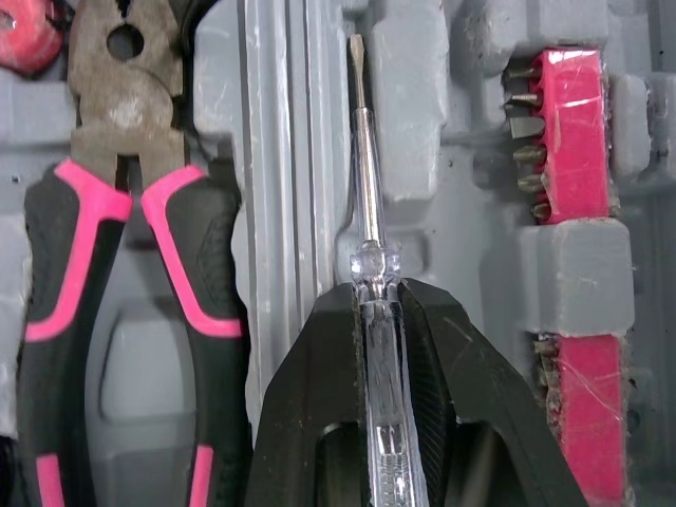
Based on this photo, what's the distance between the pink plastic bit holder near (576,117) and the spot at (585,78)? 11 millimeters
The spot at (183,144) from the spot at (559,164), distance? 98 millimeters
How far would I have to move to get from the spot at (86,286) to the spot at (177,367) in a straight line? 32 millimeters
Compute the depth of the pink plastic bit holder near (576,117) in camera coordinates. 107 millimeters
For this image, determine the depth of the spot at (97,135). 105 millimeters
How far away does the spot at (86,286) sit from the point where this was shot? 100 millimeters
What's the depth of the spot at (177,367) in this frame? 113 millimeters
what depth is the spot at (354,98) at 110 millimeters
